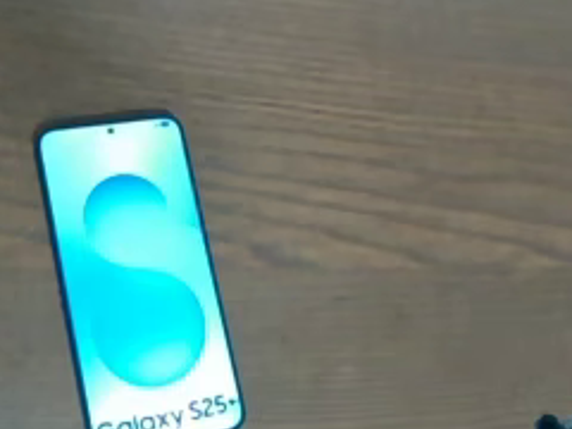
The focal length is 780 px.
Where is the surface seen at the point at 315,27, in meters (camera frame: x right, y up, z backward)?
(0.016, 0.108, -0.451)

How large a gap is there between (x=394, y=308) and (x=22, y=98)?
0.731 ft

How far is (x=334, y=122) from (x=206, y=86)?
7.7 centimetres

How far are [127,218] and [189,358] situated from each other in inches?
2.86

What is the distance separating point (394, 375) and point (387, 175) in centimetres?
11.0

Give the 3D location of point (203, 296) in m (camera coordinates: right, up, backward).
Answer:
(-0.041, -0.040, -0.373)

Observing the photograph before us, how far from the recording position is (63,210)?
35.4cm

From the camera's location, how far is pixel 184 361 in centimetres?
36.2

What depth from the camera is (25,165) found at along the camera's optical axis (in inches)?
14.12

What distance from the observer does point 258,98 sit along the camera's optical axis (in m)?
0.423

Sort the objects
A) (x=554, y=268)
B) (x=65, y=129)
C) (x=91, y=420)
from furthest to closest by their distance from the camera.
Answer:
1. (x=554, y=268)
2. (x=65, y=129)
3. (x=91, y=420)

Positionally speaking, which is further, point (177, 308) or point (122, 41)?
point (122, 41)

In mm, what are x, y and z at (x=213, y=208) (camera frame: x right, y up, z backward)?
(-38, 3, -396)

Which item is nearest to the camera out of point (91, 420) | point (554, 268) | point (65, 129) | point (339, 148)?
point (91, 420)

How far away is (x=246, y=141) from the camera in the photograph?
1.357ft

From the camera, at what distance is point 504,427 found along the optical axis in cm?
43.9

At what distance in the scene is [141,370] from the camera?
35.2 cm

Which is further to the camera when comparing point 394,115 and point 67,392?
point 394,115

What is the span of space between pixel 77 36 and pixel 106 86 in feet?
0.100

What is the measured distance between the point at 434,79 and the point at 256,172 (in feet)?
0.450

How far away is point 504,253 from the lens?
18.43 inches

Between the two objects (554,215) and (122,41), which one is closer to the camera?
(122,41)

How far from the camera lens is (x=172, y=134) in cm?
38.6
